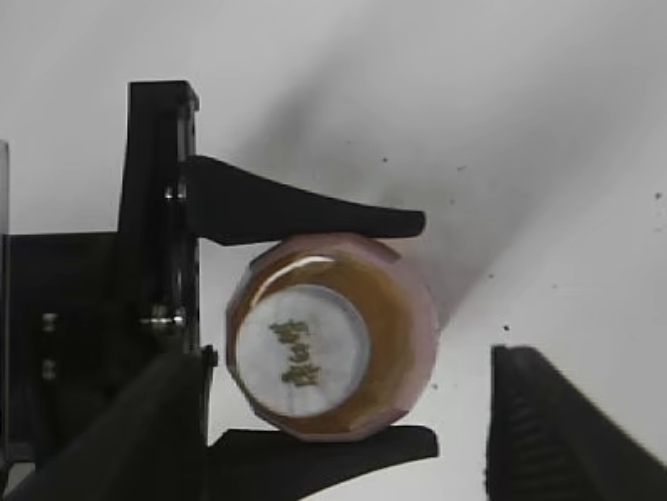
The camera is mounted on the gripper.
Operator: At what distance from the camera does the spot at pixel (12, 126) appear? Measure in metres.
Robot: Looks like 0.418 metres.
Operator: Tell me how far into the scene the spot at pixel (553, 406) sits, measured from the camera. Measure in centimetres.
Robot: Roughly 9.8 centimetres.
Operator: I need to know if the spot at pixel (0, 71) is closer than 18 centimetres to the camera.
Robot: No.
